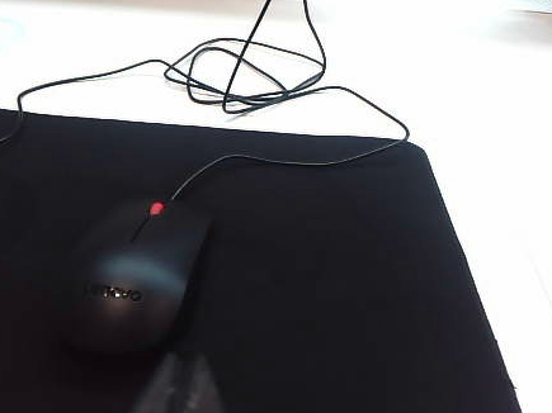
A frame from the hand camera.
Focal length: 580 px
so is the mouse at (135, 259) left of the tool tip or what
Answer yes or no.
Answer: Yes.
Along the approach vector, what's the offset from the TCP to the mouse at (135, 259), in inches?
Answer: 5.3 inches.
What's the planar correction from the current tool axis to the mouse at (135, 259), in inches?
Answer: 1.7 inches to the left; 3.7 inches down.
